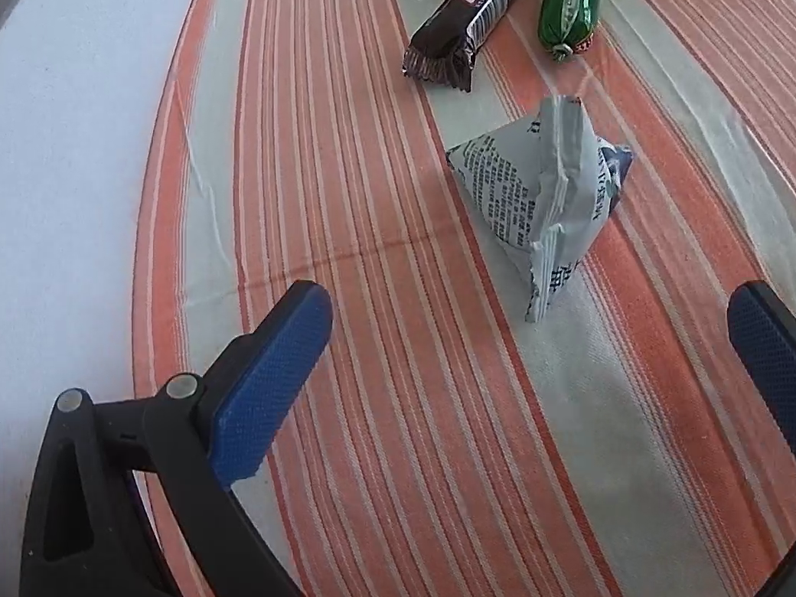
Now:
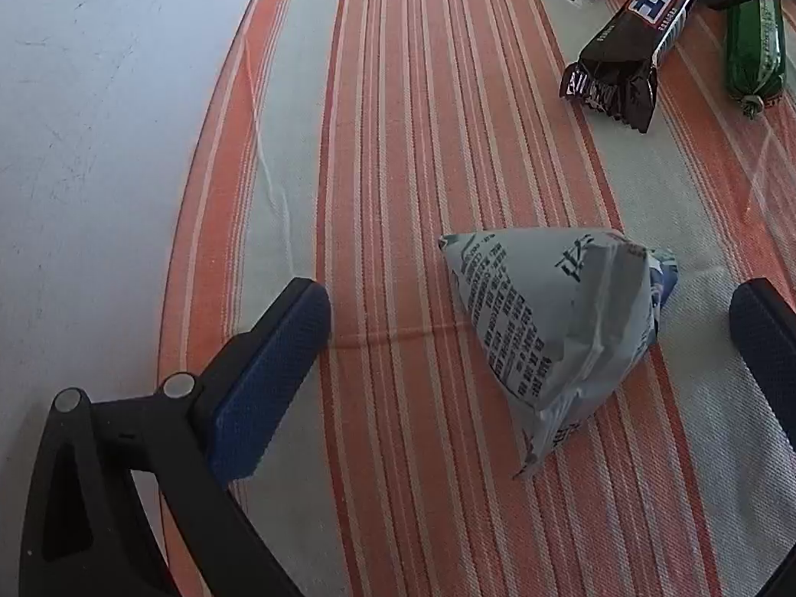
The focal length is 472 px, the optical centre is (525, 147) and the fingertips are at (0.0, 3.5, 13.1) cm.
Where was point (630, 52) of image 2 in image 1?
[450, 30]
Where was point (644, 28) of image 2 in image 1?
[464, 8]
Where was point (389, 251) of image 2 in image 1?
[283, 216]
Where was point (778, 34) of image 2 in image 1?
out of view
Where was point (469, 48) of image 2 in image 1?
[339, 52]
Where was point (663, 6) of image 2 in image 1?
out of view
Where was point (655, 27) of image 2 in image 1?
[473, 6]
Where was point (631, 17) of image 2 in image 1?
[454, 2]
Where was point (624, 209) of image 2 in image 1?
[451, 152]
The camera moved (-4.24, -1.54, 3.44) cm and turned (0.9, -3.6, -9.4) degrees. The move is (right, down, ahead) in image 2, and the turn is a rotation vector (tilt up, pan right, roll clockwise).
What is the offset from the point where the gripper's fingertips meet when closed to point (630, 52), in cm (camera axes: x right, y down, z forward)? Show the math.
In image 1: (450, 30)
Lens distortion: small
Without the rotation = (450, 30) rotated by (-0.9, 3.6, 9.4) degrees = (499, 30)
Disparity in x = 499 - 630 = -131 px
Pixels from centre = 499 - 525 = -26 px
Depth = (focal length * move right - pixels from centre * move ahead) / disparity = (472 * (-4.24) - (-26) * 3.44) / (-131) = (-2001.28 - (-89.44)) / (-131) = -1911.84 / (-131) = 14.6 cm
Right of the camera = (x - centre x) * depth / focal length = (630 - 525) * 14.6 / 472 = 3.2 cm
Down from the camera = (y - centre y) * depth / focal length = (52 - 147) * 14.6 / 472 = -2.9 cm
Offset = (right, down, depth) - fingertips = (3.2, -2.9, 14.6) - (0.0, 3.5, 13.1) = (3.2, -6.4, 1.5) cm
Between the fingers? no
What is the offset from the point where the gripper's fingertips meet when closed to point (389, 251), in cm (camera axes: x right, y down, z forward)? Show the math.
In image 1: (283, 216)
Lens distortion: too large to triangulate
Depth ~ 12.0 cm
Right of the camera ~ -3.6 cm
Down from the camera ~ 2.8 cm
Offset = (right, down, depth) - fingertips = (-3.6, 2.8, 12.0) - (0.0, 3.5, 13.1) = (-3.6, -0.7, -1.1) cm
Between the fingers? maybe
